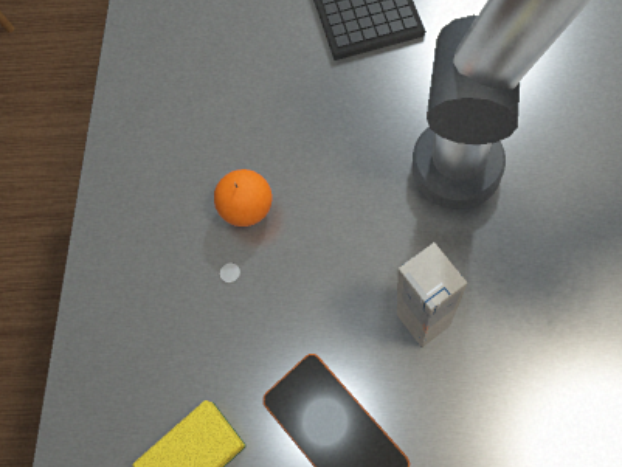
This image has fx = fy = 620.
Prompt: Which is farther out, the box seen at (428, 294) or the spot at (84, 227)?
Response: The spot at (84, 227)

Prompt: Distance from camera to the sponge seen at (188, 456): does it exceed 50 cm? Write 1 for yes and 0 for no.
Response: 1

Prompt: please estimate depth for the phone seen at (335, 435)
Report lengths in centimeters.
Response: 65.0 cm

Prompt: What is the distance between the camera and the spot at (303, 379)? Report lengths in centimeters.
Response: 67.4 cm

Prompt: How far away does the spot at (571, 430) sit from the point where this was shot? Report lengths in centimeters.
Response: 62.8 cm

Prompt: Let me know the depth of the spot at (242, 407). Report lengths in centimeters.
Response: 68.1 cm

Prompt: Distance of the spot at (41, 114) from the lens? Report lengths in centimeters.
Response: 196.8 cm

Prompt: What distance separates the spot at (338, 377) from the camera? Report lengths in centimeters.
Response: 67.8 cm

